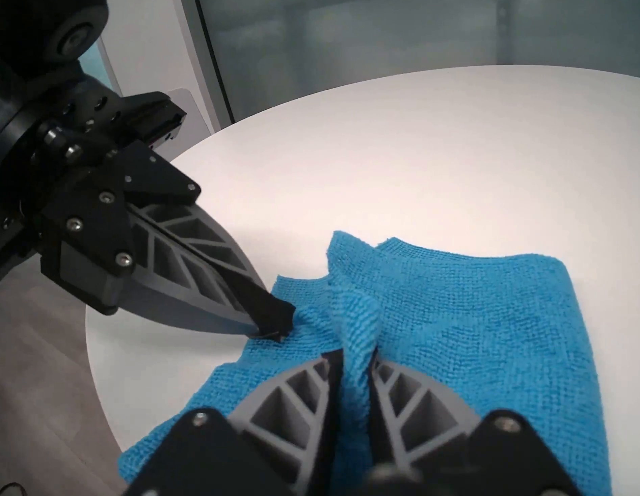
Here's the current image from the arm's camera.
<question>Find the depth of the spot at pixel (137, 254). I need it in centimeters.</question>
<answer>11.8cm</answer>
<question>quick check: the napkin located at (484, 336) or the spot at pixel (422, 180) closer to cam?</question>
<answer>the napkin located at (484, 336)</answer>
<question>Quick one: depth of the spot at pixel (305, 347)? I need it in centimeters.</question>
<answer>14.2cm</answer>
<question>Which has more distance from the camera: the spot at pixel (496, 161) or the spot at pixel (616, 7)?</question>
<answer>the spot at pixel (616, 7)</answer>
